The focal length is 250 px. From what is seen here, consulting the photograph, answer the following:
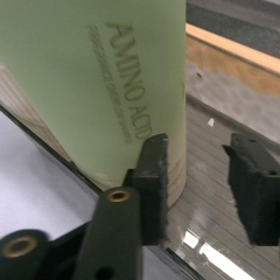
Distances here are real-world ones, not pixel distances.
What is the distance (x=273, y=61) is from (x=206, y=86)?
14.4 centimetres

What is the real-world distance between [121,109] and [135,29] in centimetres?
3.2

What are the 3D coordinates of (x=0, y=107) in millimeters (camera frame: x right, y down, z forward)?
(-102, -24, 204)

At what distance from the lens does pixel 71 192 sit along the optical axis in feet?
0.784

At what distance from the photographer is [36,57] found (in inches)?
3.46

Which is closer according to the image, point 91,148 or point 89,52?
point 89,52

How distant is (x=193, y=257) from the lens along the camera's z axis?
189mm

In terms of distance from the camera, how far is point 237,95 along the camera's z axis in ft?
0.746

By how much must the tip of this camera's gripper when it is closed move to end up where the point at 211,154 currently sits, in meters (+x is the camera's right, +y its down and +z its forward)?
(0.043, 0.008, 0.126)

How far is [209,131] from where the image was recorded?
25.0 centimetres

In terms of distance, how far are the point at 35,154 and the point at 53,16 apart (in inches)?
8.50

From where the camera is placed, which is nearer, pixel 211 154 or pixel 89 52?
pixel 89 52

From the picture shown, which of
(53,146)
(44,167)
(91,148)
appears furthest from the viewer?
(44,167)

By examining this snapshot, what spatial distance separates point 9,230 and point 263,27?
60.75 inches

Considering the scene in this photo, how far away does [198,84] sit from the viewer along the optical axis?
259mm

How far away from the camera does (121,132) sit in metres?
0.114

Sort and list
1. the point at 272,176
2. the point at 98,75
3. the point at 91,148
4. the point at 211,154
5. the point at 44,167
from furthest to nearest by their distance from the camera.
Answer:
the point at 44,167 > the point at 211,154 > the point at 91,148 > the point at 98,75 > the point at 272,176

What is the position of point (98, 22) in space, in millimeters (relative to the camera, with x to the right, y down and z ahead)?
(-12, -35, 77)

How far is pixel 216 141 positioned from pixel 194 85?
0.067m

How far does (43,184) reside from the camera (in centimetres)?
24.8

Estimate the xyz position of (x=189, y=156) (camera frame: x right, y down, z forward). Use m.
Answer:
(0.048, 0.016, 0.238)

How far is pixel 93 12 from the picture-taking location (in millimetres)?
75

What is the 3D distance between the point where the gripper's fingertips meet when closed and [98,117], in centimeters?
4.5

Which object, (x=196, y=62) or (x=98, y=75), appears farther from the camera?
(x=196, y=62)

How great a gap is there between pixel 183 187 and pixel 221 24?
1.444 meters

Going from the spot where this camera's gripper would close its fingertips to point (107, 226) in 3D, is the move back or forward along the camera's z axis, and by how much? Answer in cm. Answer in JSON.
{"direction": "back", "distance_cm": 4.9}

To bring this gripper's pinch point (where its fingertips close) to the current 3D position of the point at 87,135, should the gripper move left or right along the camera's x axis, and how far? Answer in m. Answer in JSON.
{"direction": "left", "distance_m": 0.048}
